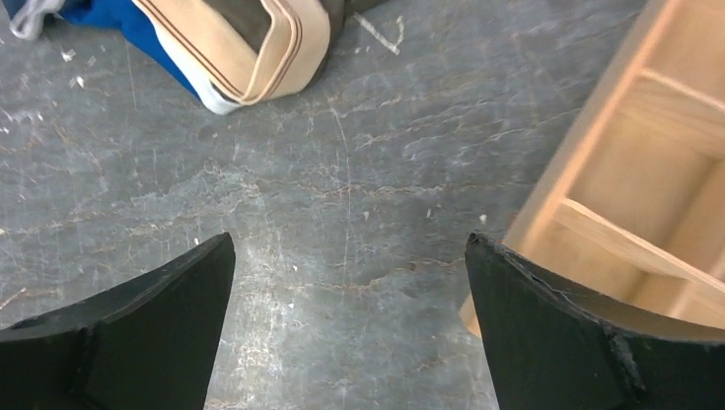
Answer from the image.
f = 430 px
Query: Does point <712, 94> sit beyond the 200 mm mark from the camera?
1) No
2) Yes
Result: 2) Yes
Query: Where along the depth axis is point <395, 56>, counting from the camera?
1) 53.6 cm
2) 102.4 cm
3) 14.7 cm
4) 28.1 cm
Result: 4) 28.1 cm
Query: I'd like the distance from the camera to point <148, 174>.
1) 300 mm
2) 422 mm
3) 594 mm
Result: 1) 300 mm
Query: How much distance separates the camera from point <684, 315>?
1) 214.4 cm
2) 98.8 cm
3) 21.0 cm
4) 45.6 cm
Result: 3) 21.0 cm
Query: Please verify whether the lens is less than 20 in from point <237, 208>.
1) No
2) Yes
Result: 2) Yes
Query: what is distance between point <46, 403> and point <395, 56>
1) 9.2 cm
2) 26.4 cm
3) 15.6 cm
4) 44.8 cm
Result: 2) 26.4 cm
